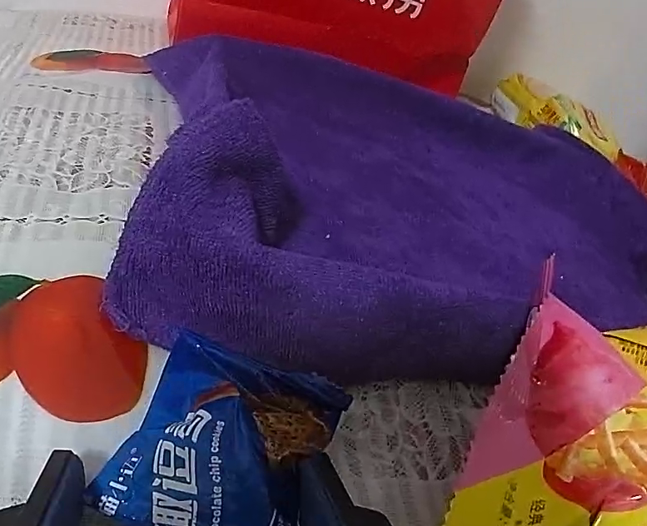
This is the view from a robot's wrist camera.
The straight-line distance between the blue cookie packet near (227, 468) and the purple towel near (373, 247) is 136 mm.
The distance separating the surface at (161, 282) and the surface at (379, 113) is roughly 222 mm.
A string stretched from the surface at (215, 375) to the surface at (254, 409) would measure 13 mm.
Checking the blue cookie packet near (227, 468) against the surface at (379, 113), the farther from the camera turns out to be the surface at (379, 113).
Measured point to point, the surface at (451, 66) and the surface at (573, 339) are 290 mm apart.
